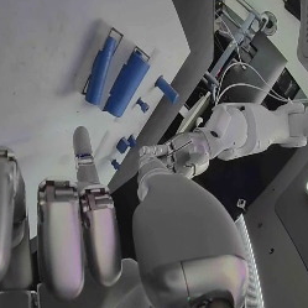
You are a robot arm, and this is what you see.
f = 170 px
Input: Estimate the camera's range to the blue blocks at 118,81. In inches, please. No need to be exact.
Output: 6 inches
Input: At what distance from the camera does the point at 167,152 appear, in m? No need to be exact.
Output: 0.39 meters
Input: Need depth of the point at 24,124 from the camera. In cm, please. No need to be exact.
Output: 11 centimeters
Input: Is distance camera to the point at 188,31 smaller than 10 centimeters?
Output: No
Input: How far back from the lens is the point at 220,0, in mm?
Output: 1232 millimeters
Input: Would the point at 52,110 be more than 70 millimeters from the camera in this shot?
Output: Yes
